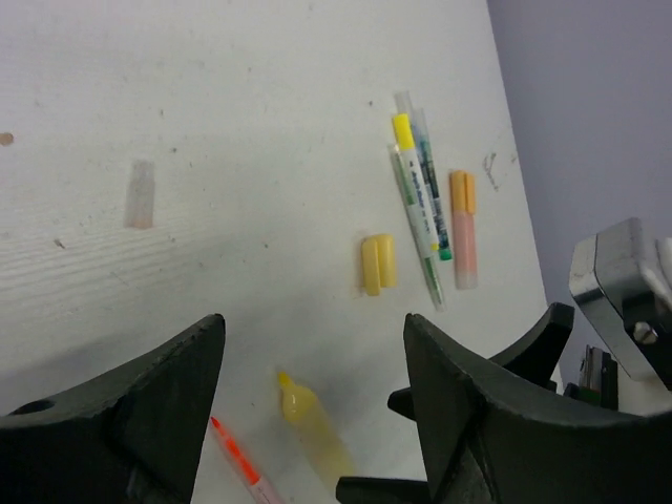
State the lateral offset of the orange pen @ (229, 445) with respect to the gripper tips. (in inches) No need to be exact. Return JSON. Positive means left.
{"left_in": 2}
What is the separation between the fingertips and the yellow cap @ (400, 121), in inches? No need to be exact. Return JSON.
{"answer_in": 10}
